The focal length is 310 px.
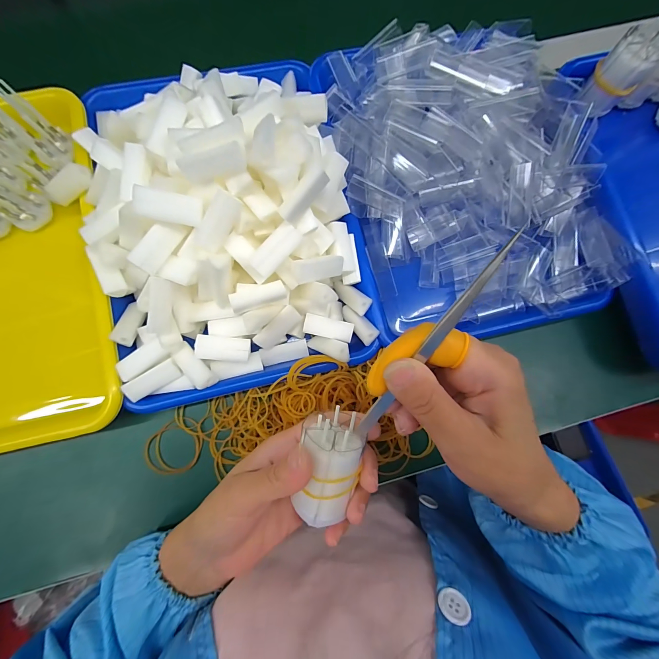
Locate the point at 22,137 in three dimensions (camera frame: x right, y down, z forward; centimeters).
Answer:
(-28.9, -18.1, 29.4)

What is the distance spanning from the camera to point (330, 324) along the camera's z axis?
28.5 cm

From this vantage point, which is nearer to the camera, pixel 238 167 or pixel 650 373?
pixel 238 167

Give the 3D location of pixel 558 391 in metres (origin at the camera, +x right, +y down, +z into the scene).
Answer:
(0.259, 0.070, 0.346)

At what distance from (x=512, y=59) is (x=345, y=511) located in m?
0.42

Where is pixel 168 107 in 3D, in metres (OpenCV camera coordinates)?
(-0.123, -0.170, 0.237)

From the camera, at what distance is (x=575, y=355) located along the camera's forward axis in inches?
13.23

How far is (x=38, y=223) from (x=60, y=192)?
0.05 metres

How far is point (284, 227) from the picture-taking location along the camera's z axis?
0.796ft

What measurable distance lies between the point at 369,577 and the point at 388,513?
0.305 ft

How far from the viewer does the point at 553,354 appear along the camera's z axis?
34.0 cm

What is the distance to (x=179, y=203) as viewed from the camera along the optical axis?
238 mm

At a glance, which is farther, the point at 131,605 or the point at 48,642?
the point at 48,642

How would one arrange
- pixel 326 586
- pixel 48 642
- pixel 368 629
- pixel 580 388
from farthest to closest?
pixel 580 388 → pixel 48 642 → pixel 326 586 → pixel 368 629

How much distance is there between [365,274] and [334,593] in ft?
0.81

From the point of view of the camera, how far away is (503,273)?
0.32m

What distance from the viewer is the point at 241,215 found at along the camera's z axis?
0.24m

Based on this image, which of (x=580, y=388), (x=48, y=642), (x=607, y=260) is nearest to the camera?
(x=48, y=642)

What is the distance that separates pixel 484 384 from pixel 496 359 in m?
0.01

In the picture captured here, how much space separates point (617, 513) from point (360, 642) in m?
0.18

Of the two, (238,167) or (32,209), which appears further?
(32,209)

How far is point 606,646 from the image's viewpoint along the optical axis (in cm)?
20.5

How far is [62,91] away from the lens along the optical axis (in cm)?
30.0
